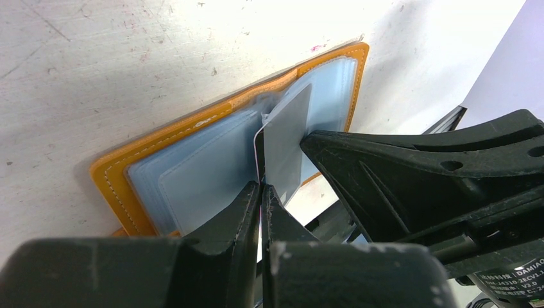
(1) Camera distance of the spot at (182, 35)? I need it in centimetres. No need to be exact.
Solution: 9 centimetres
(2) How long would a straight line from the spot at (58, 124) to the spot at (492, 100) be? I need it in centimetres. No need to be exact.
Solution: 72 centimetres
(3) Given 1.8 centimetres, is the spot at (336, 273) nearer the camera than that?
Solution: No
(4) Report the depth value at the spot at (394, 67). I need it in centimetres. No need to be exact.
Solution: 23 centimetres
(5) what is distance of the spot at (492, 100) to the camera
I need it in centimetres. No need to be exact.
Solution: 56 centimetres
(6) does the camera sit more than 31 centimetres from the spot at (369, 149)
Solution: No
